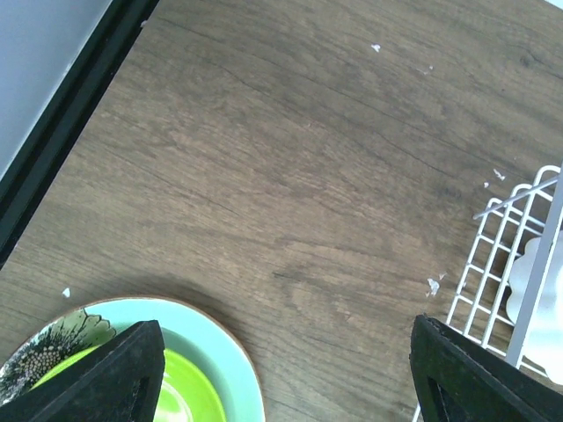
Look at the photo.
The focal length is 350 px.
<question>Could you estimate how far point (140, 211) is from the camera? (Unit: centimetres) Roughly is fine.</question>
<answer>29 cm.</answer>
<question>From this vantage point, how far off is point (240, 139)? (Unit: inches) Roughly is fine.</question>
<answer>12 in.</answer>
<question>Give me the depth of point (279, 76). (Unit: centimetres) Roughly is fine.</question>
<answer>33 cm.</answer>
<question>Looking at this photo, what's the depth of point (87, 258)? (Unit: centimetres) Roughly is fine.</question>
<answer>28 cm.</answer>
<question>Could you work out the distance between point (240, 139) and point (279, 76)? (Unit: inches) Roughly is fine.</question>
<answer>3 in.</answer>
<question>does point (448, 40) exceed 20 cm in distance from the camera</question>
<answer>Yes.</answer>
